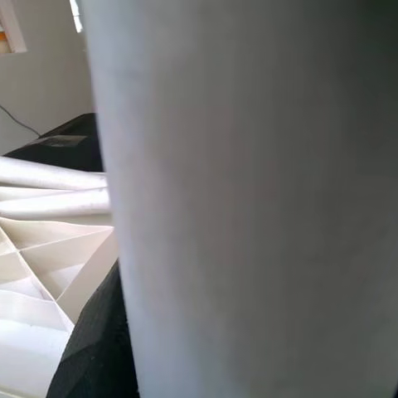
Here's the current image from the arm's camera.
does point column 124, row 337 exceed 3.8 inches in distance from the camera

nope

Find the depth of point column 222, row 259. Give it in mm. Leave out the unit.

51

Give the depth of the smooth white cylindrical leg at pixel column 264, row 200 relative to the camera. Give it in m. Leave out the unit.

0.048

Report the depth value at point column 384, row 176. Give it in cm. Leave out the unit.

4.6

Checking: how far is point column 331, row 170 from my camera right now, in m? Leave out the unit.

0.045

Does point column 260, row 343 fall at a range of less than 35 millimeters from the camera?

nope

